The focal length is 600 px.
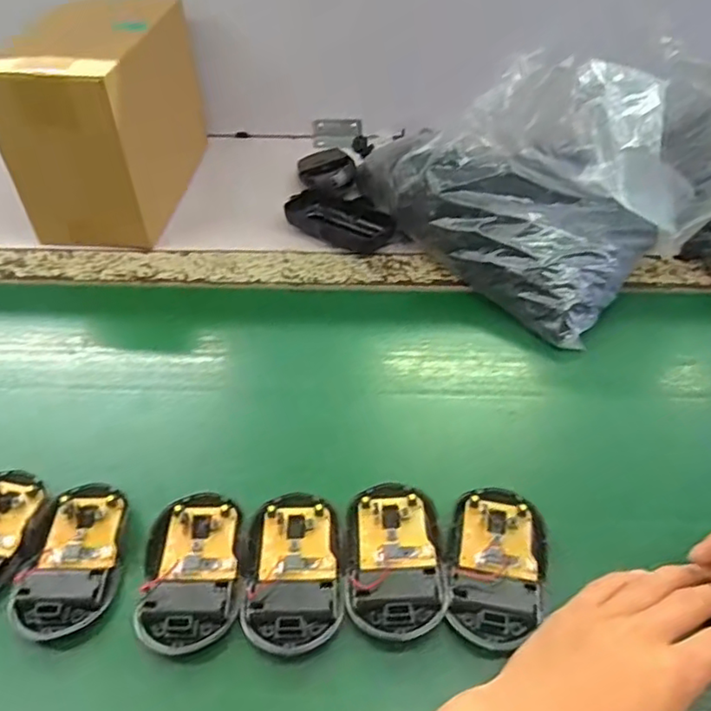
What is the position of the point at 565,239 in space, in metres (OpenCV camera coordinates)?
(0.169, -0.093, 0.483)

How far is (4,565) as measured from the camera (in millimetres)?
363

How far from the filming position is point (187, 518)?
38.1cm

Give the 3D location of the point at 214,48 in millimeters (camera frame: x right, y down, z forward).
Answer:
(-244, -532, 1042)

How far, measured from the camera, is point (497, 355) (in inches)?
18.97

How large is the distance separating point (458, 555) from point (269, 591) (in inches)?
4.48

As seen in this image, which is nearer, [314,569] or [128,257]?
[314,569]

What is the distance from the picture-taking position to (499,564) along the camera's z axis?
35.5 cm

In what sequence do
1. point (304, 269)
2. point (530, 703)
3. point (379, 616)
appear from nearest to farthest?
point (530, 703) < point (379, 616) < point (304, 269)

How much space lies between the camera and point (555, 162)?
20.33 inches

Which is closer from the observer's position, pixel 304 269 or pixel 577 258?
pixel 577 258

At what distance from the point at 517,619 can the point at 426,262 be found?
0.331m

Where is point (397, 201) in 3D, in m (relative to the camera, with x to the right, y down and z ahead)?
(0.039, -0.142, 0.554)

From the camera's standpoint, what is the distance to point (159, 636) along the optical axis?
0.334 metres

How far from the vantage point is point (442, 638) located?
1.101 ft

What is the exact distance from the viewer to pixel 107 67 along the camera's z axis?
0.488m

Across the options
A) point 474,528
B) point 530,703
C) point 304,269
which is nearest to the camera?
point 530,703

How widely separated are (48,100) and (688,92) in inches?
23.04

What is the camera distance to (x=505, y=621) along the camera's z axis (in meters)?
0.333

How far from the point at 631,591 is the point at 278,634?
0.638ft

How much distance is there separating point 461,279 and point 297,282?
149mm

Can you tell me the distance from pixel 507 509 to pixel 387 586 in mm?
94

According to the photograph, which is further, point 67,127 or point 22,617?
point 67,127
